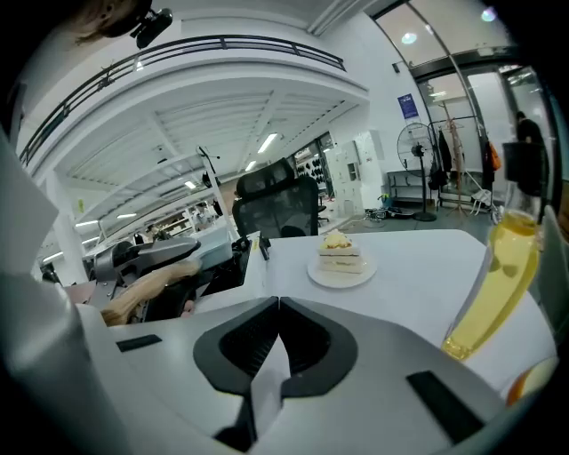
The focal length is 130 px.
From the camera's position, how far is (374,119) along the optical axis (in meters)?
1.976

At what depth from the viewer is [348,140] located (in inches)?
108.04

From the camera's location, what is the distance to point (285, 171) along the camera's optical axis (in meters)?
0.654

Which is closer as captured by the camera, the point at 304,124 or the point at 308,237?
the point at 308,237

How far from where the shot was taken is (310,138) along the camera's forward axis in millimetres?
3729

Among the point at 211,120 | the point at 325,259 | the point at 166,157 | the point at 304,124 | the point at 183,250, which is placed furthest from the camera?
the point at 304,124

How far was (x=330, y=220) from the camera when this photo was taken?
3400 mm

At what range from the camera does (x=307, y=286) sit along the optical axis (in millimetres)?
255

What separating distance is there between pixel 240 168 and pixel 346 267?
15.254ft

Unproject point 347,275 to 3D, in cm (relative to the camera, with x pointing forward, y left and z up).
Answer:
(23.7, -12.8, -8.7)

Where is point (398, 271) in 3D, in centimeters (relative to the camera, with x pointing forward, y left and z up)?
(20.1, -22.4, -7.7)

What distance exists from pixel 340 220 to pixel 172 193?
5168mm

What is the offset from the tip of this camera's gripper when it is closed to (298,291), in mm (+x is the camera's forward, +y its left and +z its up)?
(145, -42, -66)

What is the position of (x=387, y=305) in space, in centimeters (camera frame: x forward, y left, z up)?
(15.7, -16.1, -11.3)

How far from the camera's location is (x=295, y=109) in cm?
241.8

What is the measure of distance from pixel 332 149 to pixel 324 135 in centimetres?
105.6

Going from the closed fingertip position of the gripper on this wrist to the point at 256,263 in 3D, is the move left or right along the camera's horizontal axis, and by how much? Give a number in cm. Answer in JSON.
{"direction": "left", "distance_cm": 4.1}

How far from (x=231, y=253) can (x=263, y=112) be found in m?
3.074

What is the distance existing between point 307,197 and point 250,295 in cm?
56.3

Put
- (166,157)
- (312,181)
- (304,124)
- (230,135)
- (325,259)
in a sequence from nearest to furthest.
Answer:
(325,259) → (312,181) → (166,157) → (230,135) → (304,124)

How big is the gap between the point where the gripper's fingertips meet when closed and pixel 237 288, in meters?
0.110

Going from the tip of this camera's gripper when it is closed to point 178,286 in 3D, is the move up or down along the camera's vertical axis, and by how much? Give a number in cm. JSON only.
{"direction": "down", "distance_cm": 2.8}

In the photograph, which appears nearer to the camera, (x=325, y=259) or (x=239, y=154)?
(x=325, y=259)

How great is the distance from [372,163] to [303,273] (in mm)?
3040

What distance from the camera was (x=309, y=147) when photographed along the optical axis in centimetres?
420.8

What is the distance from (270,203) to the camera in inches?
28.79

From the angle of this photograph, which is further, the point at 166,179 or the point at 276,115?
the point at 276,115
